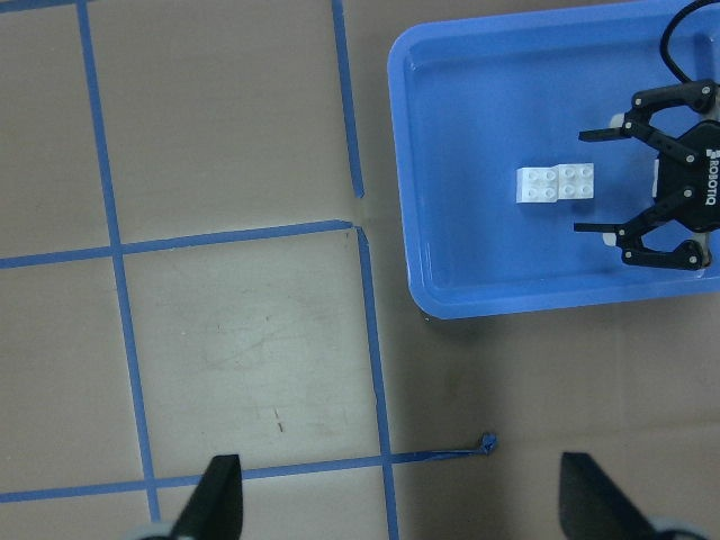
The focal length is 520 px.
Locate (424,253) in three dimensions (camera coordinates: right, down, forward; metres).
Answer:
(0.057, -0.015, 0.495)

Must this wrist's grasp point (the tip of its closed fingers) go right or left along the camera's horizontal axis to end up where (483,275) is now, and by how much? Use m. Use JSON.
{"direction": "right", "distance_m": 0.104}

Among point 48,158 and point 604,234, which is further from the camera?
point 48,158

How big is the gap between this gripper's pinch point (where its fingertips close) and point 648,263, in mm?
327

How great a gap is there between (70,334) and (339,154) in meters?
0.32

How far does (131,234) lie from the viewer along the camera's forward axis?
1.672 feet

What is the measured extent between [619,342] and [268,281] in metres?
0.35

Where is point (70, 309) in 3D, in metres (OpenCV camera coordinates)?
(-0.292, 0.040, 0.515)

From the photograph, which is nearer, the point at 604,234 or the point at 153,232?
the point at 604,234

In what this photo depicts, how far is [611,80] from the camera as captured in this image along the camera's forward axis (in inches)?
19.42

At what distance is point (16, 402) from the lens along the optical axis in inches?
20.58

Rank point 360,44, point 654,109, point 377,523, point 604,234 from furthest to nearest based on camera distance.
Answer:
point 377,523 → point 360,44 → point 604,234 → point 654,109

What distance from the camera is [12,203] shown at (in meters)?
0.51

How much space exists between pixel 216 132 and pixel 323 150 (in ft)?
0.34

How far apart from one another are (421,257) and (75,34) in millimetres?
392

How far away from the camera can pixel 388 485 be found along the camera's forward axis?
526 mm

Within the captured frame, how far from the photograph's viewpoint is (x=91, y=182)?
0.51 m

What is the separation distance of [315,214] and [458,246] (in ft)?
0.47

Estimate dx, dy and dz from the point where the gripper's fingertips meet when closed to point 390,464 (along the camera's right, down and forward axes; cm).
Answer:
(1.4, 13.8, 36.4)

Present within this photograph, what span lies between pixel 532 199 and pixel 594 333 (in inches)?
5.86

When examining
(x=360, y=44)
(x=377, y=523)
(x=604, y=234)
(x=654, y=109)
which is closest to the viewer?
(x=654, y=109)

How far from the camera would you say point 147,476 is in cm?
52.8

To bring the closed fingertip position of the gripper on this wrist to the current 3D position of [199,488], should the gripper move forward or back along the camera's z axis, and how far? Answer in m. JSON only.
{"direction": "back", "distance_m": 0.037}

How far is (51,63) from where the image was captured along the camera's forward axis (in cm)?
49.7

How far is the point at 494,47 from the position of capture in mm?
484

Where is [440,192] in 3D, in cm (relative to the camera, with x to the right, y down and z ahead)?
(7.3, -7.4, 50.2)

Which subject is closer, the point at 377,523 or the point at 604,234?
the point at 604,234
